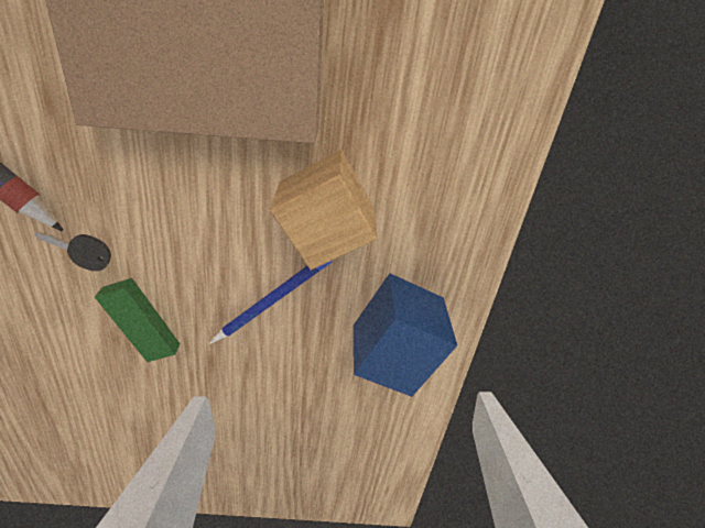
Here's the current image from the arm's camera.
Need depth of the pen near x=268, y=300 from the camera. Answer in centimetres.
~31.7 cm.
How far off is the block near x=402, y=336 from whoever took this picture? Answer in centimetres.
~27.8 cm.
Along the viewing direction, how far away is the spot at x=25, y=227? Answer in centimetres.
~29.4 cm.
